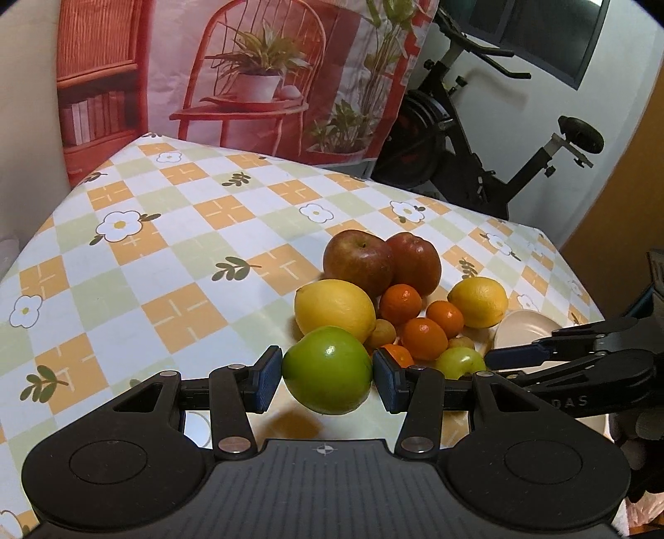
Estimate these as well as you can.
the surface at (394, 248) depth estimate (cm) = 29.8
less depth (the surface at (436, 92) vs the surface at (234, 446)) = surface at (234, 446)
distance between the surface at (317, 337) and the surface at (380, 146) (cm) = 137.3
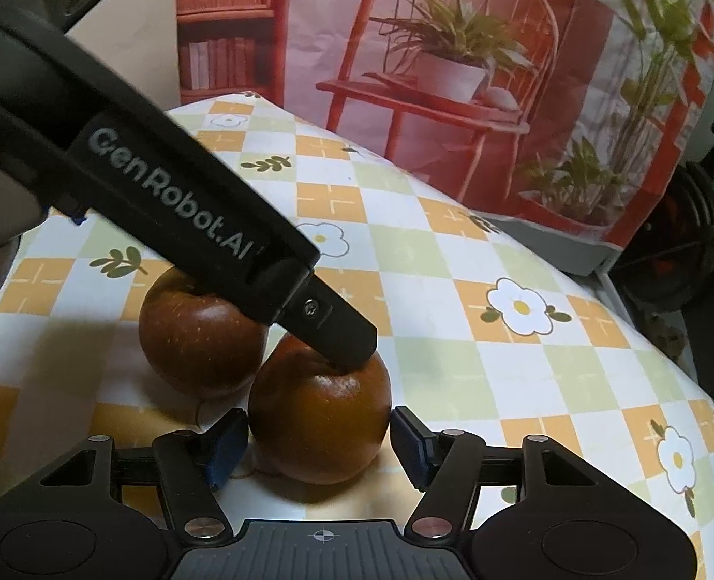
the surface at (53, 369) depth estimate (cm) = 16.6
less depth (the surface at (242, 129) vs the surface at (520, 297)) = surface at (520, 297)
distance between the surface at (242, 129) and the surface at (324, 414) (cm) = 37.6
